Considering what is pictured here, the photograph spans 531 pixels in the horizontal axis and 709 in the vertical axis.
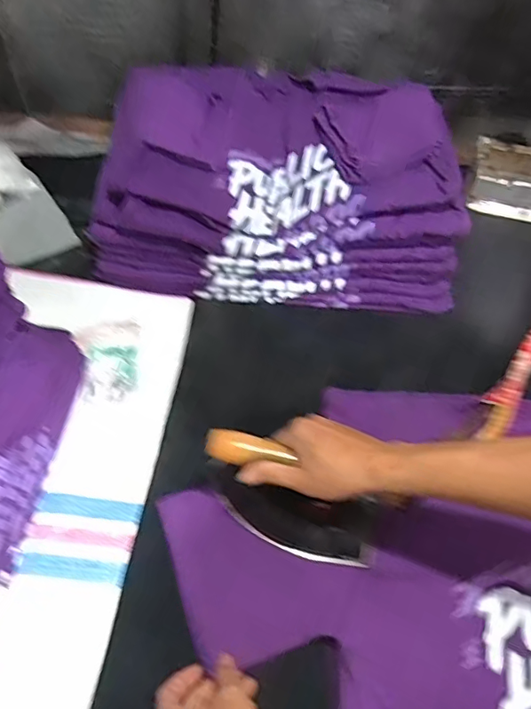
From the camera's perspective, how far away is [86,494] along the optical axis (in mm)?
620

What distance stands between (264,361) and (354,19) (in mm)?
930

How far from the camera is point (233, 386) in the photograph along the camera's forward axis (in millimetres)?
686

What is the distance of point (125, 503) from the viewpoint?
61.5 cm

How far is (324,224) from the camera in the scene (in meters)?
0.737

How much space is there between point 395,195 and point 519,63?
2.861 ft

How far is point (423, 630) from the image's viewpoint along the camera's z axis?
54.3cm

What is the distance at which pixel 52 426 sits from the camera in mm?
632

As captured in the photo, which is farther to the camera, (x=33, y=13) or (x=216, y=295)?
(x=33, y=13)

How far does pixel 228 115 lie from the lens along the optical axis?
0.809 meters

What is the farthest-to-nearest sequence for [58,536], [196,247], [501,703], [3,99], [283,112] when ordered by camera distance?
[3,99] → [283,112] → [196,247] → [58,536] → [501,703]

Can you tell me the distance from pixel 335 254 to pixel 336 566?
1.384 feet

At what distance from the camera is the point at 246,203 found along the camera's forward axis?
2.468 ft

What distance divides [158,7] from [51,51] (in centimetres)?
28.2

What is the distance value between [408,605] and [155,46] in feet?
4.161

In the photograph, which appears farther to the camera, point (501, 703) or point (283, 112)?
point (283, 112)

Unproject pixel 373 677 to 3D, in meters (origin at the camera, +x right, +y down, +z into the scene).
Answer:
(0.106, 0.318, 0.508)

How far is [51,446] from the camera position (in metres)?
0.627

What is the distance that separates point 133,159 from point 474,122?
100.0 cm

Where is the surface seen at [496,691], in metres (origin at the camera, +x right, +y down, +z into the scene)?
(0.229, 0.333, 0.510)

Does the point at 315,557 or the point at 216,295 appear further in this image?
the point at 216,295

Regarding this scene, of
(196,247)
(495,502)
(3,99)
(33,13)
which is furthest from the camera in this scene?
(3,99)

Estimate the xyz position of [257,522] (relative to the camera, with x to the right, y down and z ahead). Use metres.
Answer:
(-0.010, 0.194, 0.594)
